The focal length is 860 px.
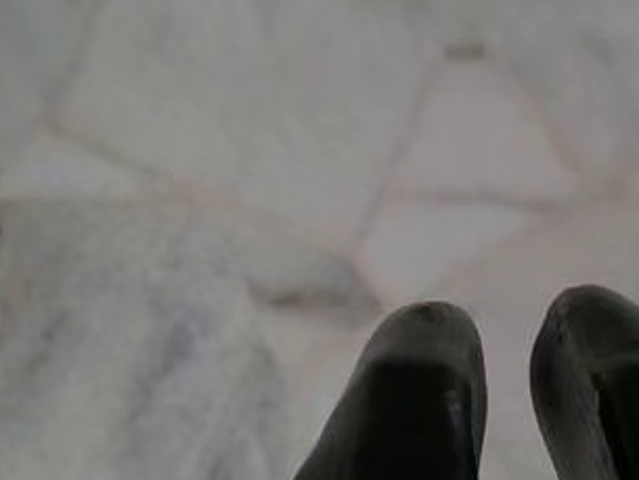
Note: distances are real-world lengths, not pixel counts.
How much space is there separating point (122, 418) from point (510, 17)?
0.492m

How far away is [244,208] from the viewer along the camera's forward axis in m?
0.781

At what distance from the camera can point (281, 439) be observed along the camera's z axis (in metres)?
0.741

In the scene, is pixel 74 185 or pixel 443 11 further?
pixel 74 185

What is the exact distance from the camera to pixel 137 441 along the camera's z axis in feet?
2.574

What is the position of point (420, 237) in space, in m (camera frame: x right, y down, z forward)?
(0.087, -0.001, 0.723)

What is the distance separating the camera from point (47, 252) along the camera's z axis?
2.778ft

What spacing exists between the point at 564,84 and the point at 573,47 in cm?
3.3

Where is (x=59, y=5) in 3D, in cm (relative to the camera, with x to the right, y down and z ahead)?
(-25.2, -23.1, 89.5)

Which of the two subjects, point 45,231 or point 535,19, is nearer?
point 535,19

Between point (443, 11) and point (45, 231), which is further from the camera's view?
point (45, 231)

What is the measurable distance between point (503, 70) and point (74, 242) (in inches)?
16.83

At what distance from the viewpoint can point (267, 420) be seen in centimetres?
74.8

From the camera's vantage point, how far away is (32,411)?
0.825m

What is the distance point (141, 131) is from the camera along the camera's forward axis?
837 mm

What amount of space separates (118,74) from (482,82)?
35.8 cm

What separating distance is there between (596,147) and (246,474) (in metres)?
0.409

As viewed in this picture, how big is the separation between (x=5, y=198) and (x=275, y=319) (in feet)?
1.013

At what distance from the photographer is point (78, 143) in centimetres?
86.0

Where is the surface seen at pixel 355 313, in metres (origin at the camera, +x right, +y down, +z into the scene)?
(0.032, 0.064, 0.733)

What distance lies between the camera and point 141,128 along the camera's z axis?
2.749 ft
